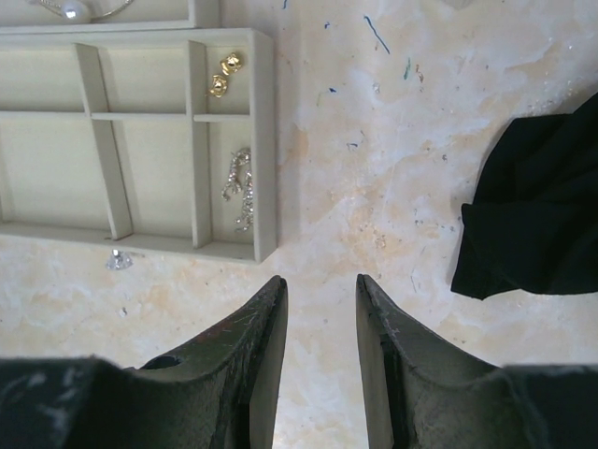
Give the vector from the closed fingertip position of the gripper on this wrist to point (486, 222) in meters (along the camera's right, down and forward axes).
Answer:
(0.091, -0.023, 0.057)

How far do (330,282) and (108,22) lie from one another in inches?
8.59

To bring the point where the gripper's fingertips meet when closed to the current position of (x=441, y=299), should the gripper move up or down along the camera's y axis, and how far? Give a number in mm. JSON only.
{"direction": "down", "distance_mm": 26}

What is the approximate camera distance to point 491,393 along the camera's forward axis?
0.036 meters

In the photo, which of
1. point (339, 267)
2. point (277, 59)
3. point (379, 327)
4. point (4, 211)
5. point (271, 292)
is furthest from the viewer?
point (4, 211)

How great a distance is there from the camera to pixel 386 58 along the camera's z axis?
0.736 feet

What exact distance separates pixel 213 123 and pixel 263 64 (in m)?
0.052

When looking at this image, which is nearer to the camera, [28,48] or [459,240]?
[459,240]

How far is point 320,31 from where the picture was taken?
0.760 feet

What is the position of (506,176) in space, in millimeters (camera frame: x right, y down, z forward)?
(113, -26, 211)

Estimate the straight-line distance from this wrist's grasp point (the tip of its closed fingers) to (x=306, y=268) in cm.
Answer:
12.4

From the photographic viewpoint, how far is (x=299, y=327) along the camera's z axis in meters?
0.285

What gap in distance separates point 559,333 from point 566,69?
0.153m

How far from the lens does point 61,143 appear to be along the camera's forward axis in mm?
300

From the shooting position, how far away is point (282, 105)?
0.249 meters

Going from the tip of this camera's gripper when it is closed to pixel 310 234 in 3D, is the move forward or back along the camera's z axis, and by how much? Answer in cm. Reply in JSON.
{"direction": "forward", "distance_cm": 11.6}

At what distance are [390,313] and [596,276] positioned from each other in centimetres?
15.2

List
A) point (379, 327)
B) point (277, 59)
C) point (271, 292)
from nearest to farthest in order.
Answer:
point (379, 327), point (271, 292), point (277, 59)

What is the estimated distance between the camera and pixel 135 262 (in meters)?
0.312

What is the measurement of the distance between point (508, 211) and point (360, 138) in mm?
93

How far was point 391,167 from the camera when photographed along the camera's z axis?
9.40 inches

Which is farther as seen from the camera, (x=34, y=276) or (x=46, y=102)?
(x=34, y=276)

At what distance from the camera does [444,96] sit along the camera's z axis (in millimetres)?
220

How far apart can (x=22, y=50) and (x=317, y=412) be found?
326 millimetres

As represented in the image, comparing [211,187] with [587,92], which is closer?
[587,92]

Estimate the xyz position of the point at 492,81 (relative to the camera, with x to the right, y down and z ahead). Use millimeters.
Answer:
(106, -78, 211)

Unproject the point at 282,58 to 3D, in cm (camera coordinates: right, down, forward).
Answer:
(-0.9, -9.9, 24.2)
